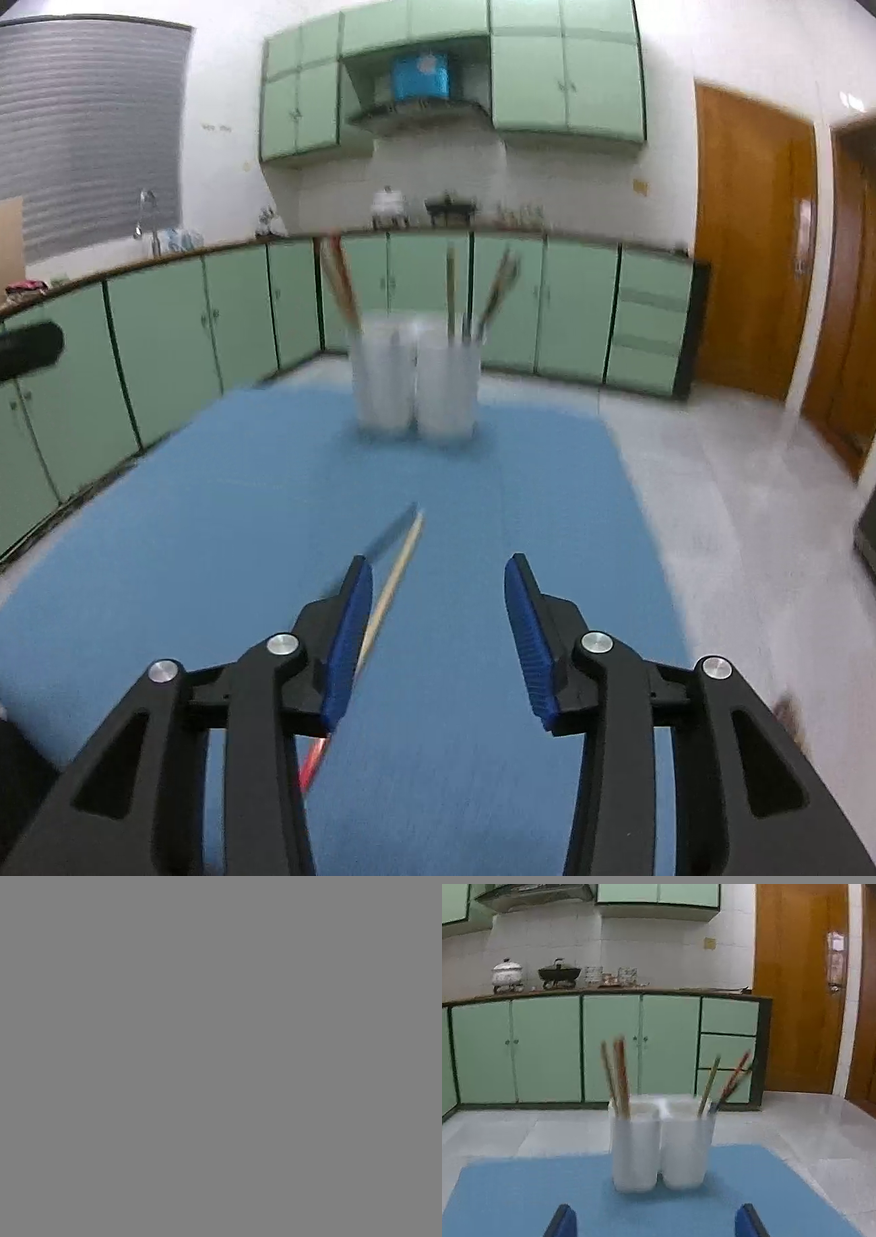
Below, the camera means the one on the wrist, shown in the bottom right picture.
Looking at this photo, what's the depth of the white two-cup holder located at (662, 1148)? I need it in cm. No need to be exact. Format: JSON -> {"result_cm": 48}
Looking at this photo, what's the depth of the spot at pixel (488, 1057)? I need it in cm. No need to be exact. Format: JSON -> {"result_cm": 209}
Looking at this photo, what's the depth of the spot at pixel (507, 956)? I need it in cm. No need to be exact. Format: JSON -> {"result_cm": 246}
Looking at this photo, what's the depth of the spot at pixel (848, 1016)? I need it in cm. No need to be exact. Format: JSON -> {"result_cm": 268}
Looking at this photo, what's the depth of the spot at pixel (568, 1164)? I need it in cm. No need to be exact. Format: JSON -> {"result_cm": 54}
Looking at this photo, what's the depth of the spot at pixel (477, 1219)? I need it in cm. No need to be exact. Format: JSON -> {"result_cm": 38}
